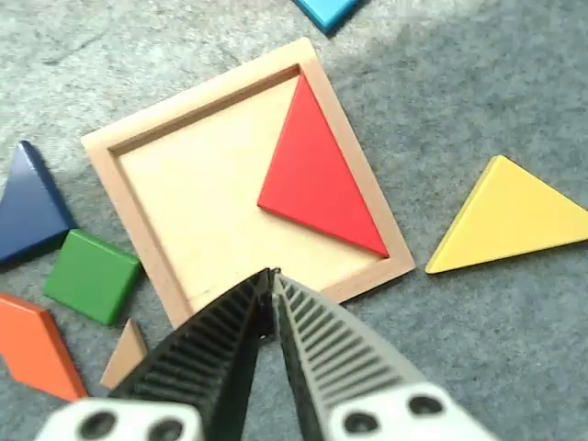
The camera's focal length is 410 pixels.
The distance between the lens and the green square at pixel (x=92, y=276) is 19.8 cm.
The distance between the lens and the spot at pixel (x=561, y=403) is 21.6 cm.
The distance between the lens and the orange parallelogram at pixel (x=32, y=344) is 19.7 cm.
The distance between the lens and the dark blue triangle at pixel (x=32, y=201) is 19.7 cm.
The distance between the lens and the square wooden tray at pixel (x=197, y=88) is 20.0 cm.
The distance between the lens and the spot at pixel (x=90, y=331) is 20.8 cm.
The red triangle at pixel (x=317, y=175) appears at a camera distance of 20.3 cm.
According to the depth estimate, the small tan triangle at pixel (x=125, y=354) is 20.0 cm from the camera.
